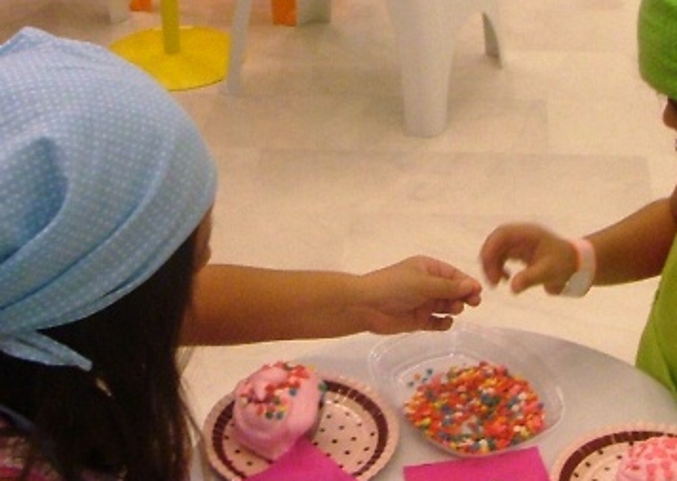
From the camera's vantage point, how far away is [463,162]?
9.25 ft

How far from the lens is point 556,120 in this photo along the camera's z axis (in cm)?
297

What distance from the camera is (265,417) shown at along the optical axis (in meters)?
1.16

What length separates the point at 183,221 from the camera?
0.86 m

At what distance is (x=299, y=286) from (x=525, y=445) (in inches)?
10.9

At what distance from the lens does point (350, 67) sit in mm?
3243

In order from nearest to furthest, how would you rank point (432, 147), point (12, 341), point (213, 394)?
point (12, 341) < point (213, 394) < point (432, 147)

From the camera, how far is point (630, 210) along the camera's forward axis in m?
2.61

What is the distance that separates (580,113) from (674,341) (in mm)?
1792

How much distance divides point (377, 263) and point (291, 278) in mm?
1237

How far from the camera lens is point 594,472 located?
1.14 meters

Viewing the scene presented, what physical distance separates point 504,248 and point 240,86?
75.0 inches

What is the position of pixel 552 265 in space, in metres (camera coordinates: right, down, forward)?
(0.23, 0.03, 1.32)

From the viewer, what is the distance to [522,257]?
53.0 inches

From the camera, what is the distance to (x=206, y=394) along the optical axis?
7.17 feet

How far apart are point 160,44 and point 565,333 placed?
155 centimetres

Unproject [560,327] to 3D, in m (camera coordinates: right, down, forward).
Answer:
(0.41, 0.16, 2.31)

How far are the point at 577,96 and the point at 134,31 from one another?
4.01 ft

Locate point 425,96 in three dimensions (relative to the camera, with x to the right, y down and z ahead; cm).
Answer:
(20, -33, 289)

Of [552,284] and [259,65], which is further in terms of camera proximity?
[259,65]

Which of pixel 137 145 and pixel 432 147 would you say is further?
pixel 432 147

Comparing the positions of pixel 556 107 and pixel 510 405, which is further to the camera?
pixel 556 107

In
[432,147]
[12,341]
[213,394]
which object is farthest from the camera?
[432,147]
